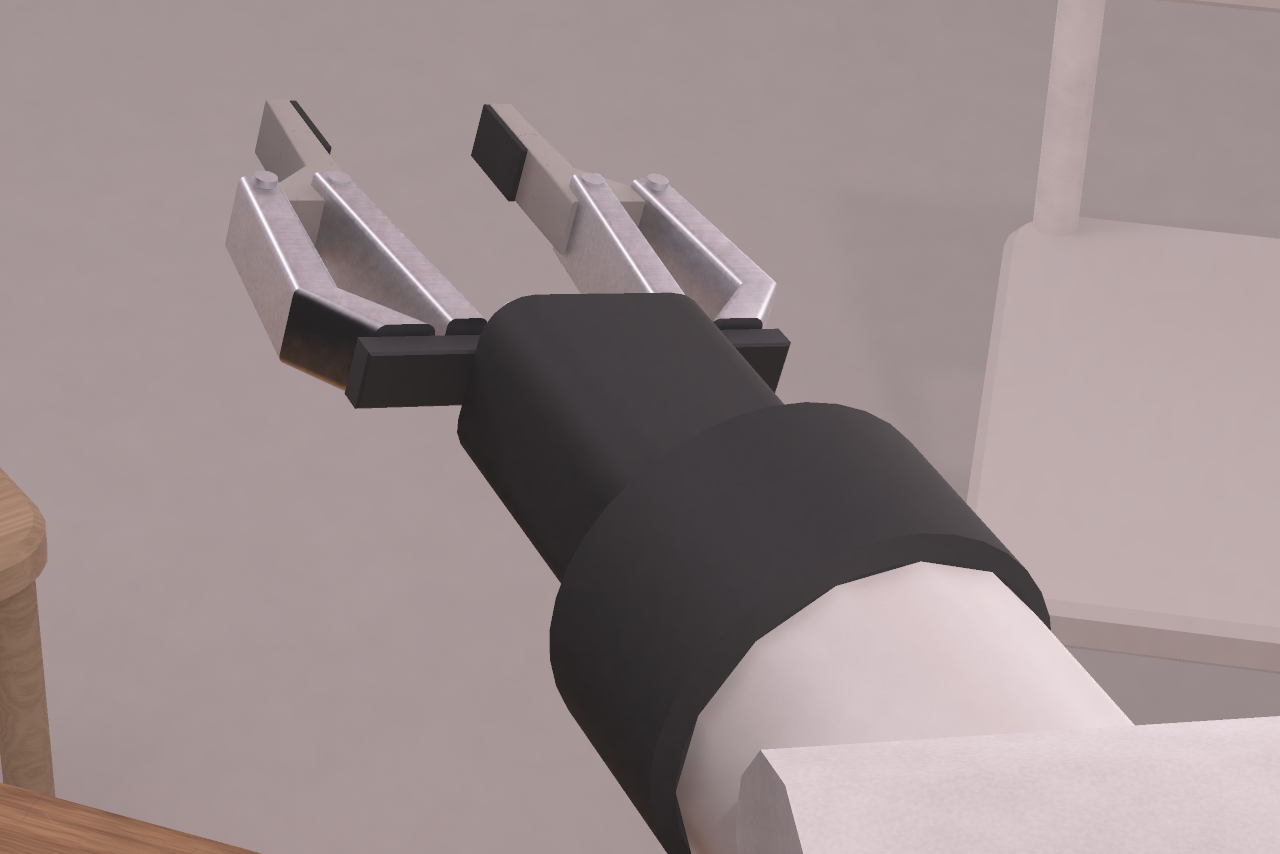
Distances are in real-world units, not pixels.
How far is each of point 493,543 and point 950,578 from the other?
2016 mm

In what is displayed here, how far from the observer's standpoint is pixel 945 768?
0.442 metres

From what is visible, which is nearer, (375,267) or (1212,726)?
(1212,726)

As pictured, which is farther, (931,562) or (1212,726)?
(931,562)

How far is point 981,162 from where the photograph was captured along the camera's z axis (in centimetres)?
303.0

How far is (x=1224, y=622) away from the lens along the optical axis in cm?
168.0

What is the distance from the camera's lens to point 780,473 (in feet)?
1.651

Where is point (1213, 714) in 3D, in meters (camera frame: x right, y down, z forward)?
(0.419, 0.210, 2.350)

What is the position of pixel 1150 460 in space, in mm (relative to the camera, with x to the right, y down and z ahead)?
(286, 19, 1802)

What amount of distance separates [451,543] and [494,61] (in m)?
0.810

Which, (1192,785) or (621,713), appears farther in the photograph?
(621,713)

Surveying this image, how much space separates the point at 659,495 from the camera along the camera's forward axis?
1.666 ft

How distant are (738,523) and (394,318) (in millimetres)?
99

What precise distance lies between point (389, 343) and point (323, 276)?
0.020 m

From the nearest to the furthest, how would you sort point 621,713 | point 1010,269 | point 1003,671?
point 1003,671 → point 621,713 → point 1010,269

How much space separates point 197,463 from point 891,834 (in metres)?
2.184

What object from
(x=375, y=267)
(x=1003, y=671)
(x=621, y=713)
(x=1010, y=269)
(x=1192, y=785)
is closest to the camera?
(x=1192, y=785)

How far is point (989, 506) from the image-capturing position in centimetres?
176.0

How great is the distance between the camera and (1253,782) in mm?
439

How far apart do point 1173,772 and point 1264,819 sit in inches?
0.57

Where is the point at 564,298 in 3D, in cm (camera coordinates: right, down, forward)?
(-1.3, -2.3, 57.1)

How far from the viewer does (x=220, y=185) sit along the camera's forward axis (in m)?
2.950

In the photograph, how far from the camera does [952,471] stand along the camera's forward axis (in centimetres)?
260.1
